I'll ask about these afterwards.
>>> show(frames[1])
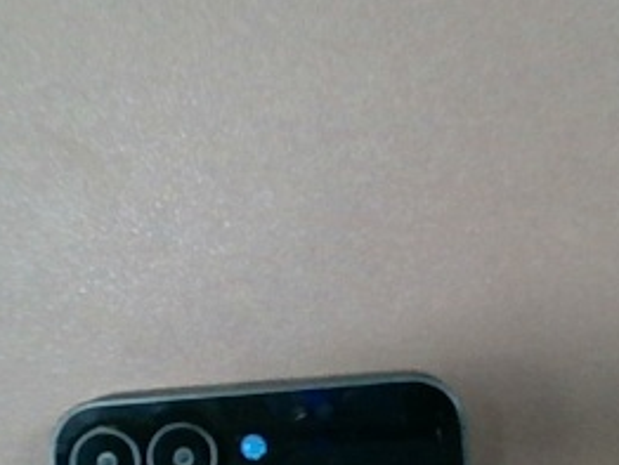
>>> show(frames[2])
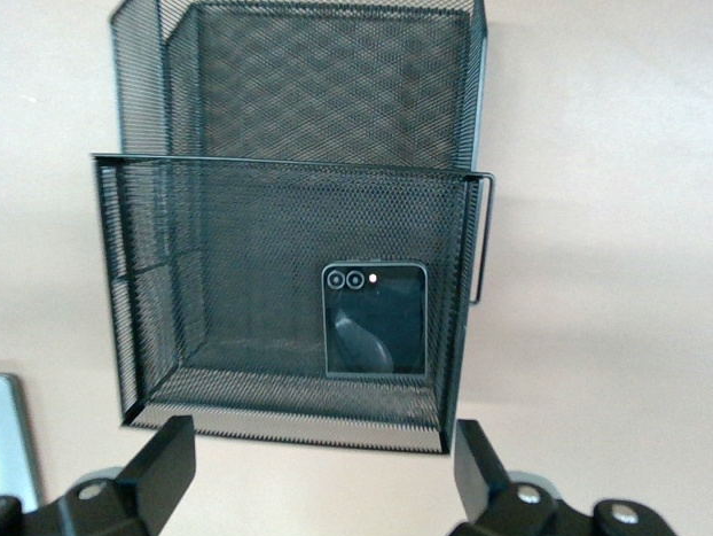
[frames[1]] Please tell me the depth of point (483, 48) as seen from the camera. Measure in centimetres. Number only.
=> 17.1
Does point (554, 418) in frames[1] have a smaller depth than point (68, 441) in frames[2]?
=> Yes
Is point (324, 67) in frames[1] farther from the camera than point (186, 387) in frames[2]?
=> No
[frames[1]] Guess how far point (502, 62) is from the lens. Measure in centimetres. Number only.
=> 17.1
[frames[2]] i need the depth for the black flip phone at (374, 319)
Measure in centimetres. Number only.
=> 30.5
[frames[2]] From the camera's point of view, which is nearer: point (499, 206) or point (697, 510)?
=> point (499, 206)
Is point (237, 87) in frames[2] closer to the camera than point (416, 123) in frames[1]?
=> No
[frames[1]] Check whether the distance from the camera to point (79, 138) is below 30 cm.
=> Yes
